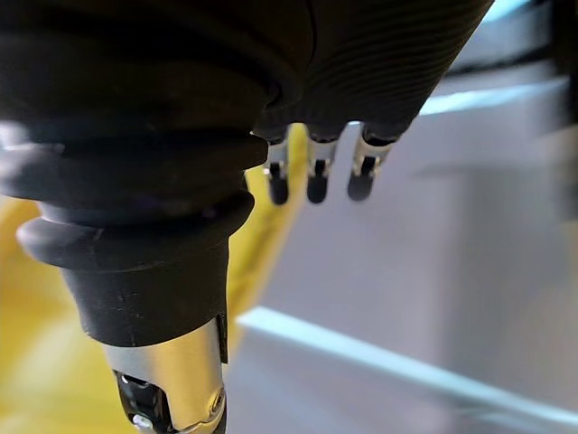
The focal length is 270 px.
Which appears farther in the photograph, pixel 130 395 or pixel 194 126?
pixel 130 395

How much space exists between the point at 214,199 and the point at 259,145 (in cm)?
1.8

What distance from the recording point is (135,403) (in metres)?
0.08

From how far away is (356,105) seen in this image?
3.29 inches

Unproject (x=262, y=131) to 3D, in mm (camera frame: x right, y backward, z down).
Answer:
(-7, -102, -37)

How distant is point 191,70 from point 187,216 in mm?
28

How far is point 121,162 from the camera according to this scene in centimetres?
4.7

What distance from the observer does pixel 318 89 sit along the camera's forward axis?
0.08 meters

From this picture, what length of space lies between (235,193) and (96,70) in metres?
0.04

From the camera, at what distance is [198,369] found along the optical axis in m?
0.08

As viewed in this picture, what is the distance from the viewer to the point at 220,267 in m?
0.07

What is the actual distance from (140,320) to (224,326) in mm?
26

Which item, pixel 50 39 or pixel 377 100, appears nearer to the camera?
pixel 50 39

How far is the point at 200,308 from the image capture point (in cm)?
7.3

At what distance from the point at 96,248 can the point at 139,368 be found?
4.0 centimetres

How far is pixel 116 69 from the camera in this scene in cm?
3.9

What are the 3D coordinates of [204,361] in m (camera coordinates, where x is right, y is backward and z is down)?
(-0.024, -0.083, 0.040)

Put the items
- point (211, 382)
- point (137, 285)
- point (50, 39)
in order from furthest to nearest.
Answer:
point (211, 382) > point (137, 285) > point (50, 39)

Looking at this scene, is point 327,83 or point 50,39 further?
point 327,83

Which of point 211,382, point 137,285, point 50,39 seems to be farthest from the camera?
point 211,382

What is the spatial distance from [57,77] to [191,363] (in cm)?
7.5

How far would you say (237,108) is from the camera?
57 mm

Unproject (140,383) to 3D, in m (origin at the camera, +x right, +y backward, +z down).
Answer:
(-0.040, -0.077, 0.044)
